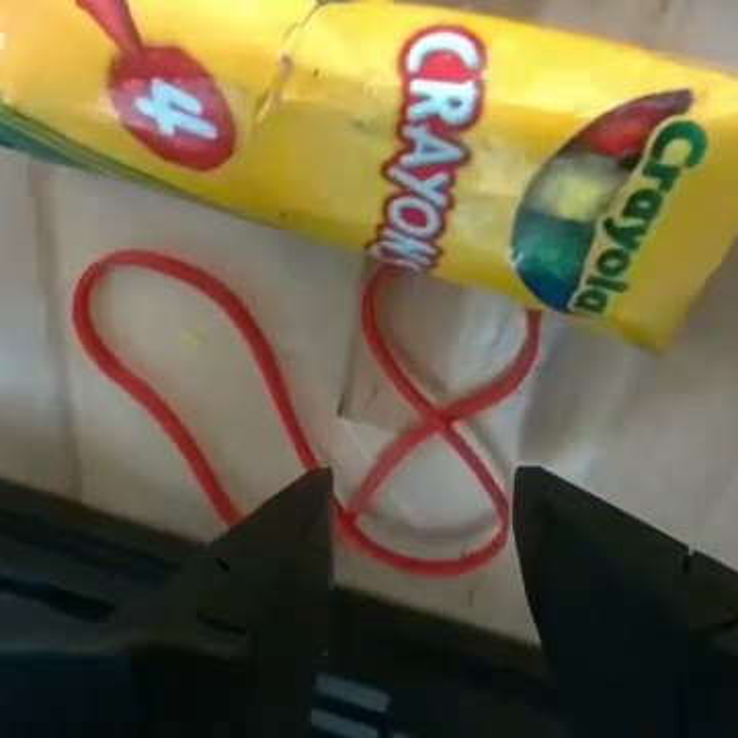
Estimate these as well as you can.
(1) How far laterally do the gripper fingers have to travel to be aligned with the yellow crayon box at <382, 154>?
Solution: 0.8cm to the left
